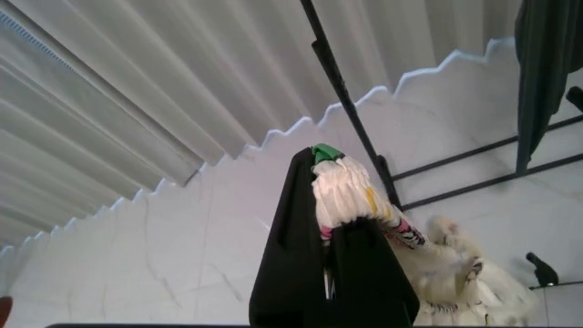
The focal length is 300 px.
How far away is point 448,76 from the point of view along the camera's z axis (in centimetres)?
136.8

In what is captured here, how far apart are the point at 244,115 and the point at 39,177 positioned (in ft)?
4.518

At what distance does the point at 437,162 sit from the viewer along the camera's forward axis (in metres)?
1.155

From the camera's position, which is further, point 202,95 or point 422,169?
point 202,95

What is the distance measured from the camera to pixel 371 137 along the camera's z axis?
1394mm

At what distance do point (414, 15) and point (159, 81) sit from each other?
3.841 ft

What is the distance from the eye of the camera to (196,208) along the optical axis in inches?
66.07

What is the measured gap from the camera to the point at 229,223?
4.908 ft

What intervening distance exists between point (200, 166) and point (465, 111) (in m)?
1.455

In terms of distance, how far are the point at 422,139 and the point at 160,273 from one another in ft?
4.674

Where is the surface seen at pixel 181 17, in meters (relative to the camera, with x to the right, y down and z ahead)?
(-0.439, -0.611, 1.199)

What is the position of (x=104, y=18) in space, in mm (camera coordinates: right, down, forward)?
(-736, -591, 1162)

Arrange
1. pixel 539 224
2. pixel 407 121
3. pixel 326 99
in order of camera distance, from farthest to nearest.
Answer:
1. pixel 326 99
2. pixel 407 121
3. pixel 539 224

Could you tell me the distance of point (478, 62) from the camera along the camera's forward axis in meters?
1.325

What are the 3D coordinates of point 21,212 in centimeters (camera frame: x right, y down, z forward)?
(-190.5, 32.9, 208.0)

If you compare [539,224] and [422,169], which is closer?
[539,224]

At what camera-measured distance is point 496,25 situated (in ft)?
4.183

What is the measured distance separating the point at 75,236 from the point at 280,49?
1.958 m

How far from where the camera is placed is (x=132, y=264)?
1.649 metres

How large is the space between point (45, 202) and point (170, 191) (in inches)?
37.43

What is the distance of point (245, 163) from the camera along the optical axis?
5.576 ft

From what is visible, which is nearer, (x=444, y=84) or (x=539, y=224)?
(x=539, y=224)

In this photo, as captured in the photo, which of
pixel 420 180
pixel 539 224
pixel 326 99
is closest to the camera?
pixel 539 224
